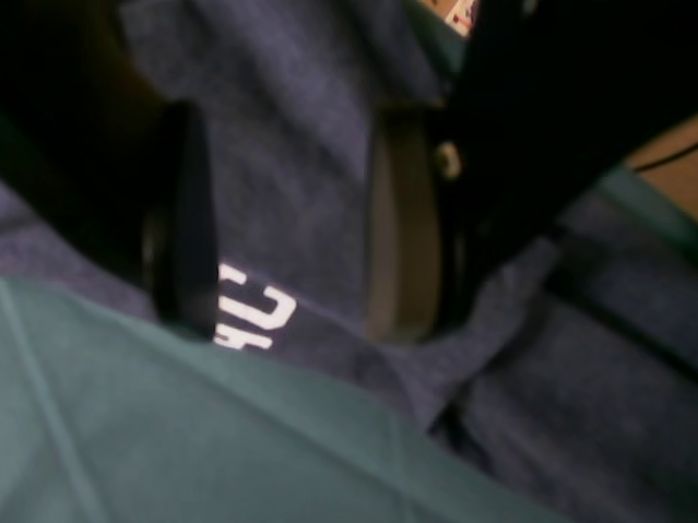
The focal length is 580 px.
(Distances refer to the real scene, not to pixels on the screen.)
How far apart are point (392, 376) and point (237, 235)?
0.304ft

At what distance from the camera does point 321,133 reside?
0.686ft

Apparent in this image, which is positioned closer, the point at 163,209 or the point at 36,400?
the point at 163,209

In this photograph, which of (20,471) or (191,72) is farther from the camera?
(20,471)

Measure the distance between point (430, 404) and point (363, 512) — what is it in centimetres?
7.3

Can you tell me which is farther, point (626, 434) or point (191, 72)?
point (626, 434)

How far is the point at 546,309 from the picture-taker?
249 millimetres

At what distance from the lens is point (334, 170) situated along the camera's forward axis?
0.211 meters

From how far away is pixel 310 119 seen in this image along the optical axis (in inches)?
8.21

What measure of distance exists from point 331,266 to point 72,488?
16.1 centimetres

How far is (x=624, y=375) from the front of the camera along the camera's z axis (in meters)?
0.256

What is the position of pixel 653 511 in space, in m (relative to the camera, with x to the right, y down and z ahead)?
(0.129, 0.107, 0.268)

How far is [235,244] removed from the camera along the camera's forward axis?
21.1cm

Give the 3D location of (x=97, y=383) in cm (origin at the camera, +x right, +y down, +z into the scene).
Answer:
(-11.0, 5.4, 24.8)

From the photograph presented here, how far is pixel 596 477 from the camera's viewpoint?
0.860 ft

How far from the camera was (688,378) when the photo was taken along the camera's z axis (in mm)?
263

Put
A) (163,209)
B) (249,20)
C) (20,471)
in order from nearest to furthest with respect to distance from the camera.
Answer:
(163,209)
(249,20)
(20,471)

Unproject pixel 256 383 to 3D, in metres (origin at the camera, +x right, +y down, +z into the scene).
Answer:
(-0.041, 0.055, 0.260)

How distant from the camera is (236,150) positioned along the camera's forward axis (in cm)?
20.5

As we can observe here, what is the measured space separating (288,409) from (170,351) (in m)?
0.060

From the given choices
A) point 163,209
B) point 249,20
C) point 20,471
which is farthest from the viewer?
point 20,471

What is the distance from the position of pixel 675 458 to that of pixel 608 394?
0.138 feet

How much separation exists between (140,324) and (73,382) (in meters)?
0.039
